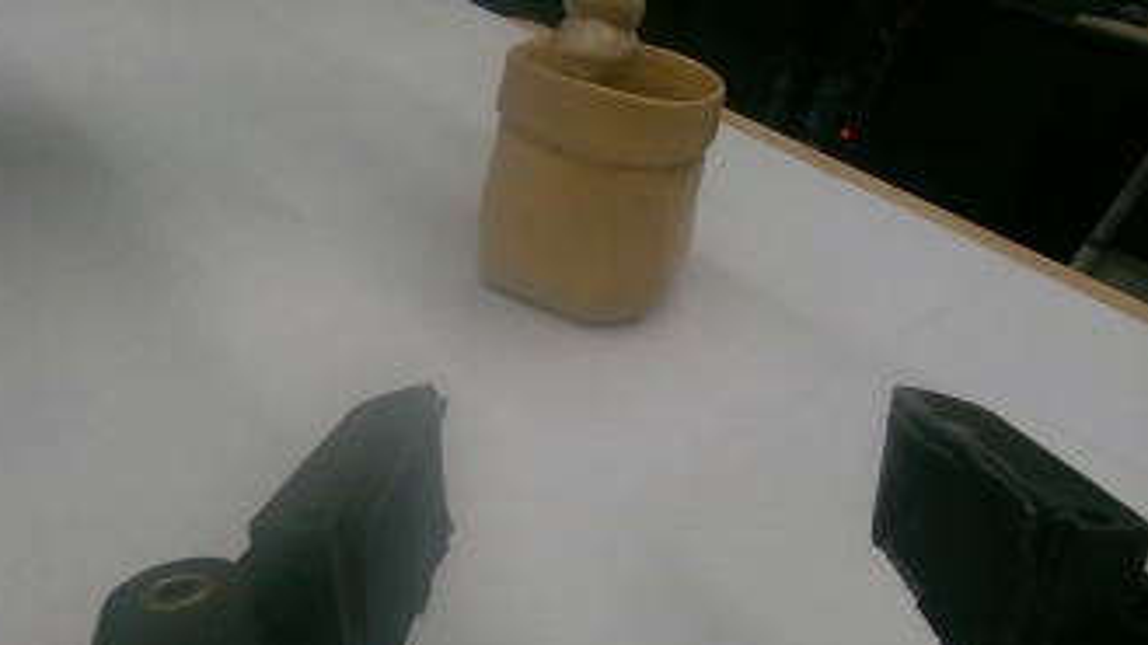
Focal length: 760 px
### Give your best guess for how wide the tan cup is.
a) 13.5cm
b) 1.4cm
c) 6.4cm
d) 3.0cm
c

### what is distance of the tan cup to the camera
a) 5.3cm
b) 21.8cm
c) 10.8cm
b

